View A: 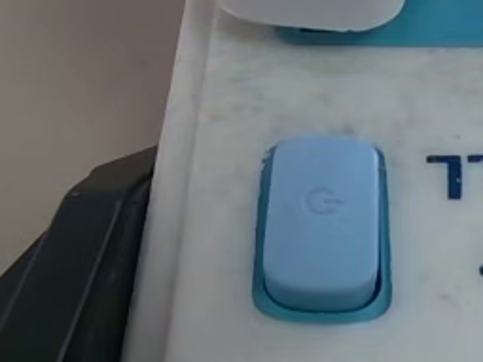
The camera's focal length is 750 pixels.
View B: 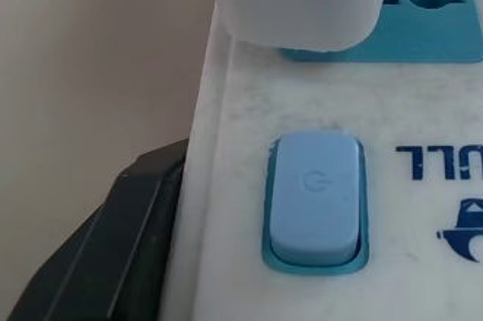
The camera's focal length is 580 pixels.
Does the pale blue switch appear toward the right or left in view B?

right

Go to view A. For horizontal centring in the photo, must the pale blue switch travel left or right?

left

